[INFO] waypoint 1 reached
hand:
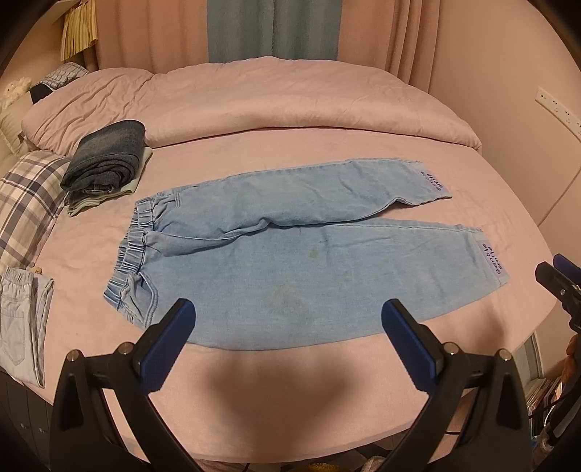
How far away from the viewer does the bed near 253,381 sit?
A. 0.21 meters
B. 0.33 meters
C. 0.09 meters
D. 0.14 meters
A

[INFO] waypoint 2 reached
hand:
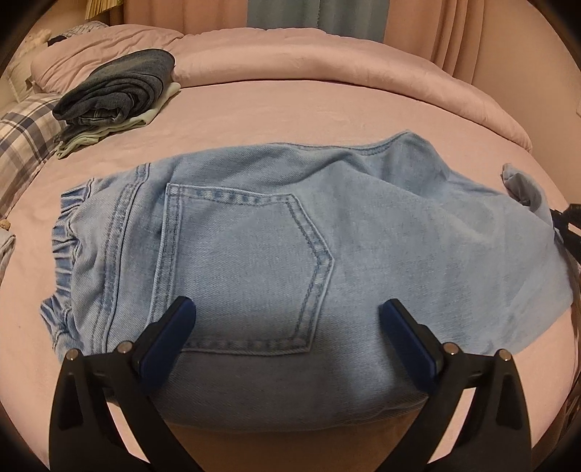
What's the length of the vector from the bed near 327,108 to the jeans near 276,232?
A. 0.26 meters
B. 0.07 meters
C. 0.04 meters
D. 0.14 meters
A

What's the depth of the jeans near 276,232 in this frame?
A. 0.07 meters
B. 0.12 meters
B

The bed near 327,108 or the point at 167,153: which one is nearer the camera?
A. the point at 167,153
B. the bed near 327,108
A

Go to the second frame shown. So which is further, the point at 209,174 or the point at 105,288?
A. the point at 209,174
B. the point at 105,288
A

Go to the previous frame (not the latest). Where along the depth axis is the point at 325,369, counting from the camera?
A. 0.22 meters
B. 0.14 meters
A

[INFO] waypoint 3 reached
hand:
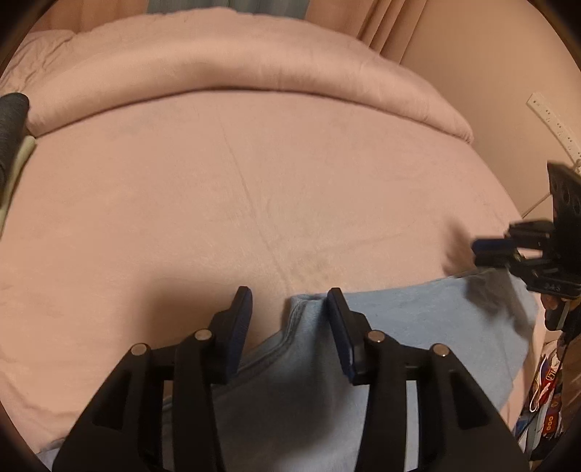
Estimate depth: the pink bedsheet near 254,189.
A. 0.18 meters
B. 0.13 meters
A

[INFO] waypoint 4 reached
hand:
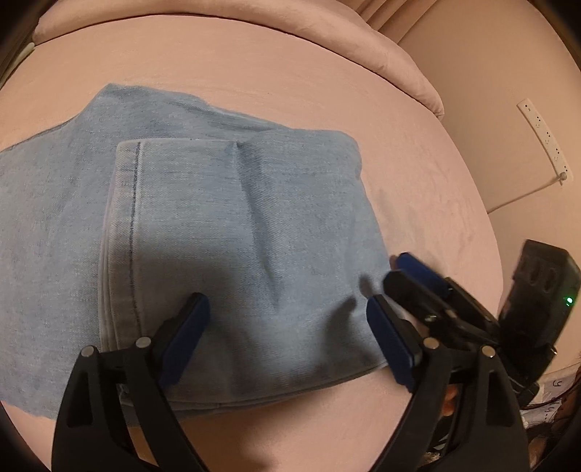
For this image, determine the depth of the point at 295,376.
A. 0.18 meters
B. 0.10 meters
B

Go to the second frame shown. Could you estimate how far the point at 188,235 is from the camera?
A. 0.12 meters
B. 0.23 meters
A

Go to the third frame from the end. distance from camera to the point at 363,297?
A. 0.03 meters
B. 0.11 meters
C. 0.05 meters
B

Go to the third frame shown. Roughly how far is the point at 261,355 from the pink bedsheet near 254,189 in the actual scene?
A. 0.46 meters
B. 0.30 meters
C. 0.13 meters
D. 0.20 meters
C

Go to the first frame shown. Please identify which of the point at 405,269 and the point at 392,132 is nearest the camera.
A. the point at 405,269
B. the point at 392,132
A

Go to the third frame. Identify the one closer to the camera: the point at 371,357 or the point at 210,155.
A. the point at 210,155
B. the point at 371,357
B

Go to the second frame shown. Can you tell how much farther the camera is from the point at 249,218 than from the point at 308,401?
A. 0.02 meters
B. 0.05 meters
B

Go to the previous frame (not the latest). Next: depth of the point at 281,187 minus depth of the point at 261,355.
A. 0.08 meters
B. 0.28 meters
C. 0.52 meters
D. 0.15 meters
A

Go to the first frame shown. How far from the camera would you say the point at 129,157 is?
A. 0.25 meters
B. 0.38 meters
B

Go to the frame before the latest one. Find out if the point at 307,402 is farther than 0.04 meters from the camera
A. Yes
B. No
A

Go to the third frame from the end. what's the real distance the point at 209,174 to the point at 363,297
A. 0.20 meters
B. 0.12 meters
B

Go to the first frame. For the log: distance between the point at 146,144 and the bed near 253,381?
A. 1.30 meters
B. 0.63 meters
B

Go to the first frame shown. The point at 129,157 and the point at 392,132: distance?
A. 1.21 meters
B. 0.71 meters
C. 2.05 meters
B

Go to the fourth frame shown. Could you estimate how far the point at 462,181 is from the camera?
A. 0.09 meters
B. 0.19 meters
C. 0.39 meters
C

